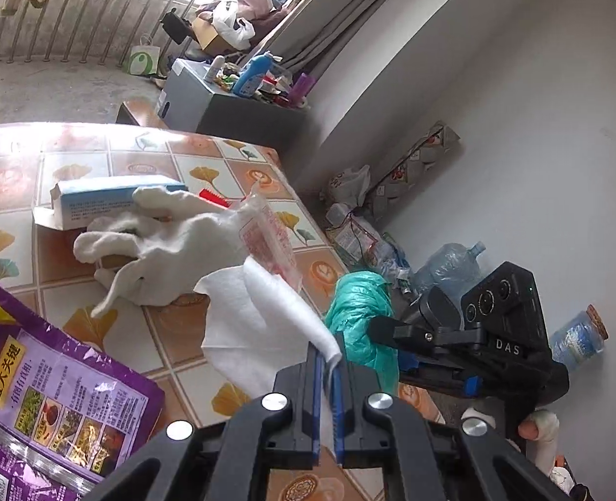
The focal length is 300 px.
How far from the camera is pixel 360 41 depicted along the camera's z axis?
3.988ft

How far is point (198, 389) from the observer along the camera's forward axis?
22.1 cm

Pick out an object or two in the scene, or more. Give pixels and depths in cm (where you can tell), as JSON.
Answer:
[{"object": "patterned table", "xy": [134, 167], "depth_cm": 34.9}, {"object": "purple snack bag", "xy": [27, 411]}, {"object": "crumpled green plastic bag", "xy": [360, 309], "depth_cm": 20.5}, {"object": "grey cabinet", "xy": [222, 103], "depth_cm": 94.1}, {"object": "white glove", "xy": [158, 245], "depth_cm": 23.2}, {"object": "jar", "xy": [578, 338]}]

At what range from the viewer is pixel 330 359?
10.7 cm

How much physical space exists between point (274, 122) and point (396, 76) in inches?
24.90

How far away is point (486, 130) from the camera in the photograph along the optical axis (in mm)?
1415

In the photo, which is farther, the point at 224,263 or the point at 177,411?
the point at 224,263

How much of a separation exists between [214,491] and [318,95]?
1598 millimetres

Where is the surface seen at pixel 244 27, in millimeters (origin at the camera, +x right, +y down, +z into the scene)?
(-317, -1095, 1162)

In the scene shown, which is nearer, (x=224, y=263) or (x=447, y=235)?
(x=224, y=263)

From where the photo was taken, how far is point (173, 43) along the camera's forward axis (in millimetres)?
1664

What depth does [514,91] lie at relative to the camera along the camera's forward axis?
1.26 metres

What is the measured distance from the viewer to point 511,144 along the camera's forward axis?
1.34 meters

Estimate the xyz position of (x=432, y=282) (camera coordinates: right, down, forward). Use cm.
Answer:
(65.8, 16.5, 149.5)

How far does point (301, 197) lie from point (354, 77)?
0.69 meters

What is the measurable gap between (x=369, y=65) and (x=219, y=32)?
0.76 m

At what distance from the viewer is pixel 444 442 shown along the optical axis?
6.4 centimetres

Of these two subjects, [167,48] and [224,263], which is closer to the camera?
[224,263]
